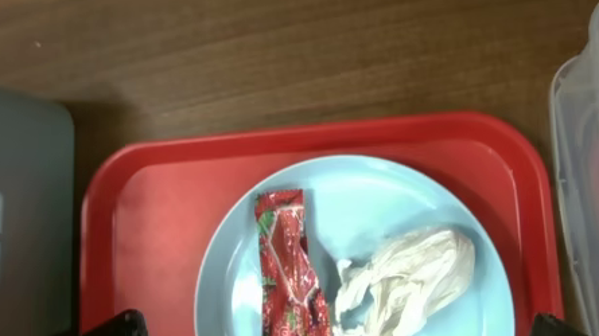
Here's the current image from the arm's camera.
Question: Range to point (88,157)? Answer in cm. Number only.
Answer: 33.9

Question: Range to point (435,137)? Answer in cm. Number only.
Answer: 26.3

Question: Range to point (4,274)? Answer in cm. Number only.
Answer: 28.4

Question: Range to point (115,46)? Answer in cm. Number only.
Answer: 34.7

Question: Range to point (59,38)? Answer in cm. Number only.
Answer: 36.3

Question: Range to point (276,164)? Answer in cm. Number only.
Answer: 29.3

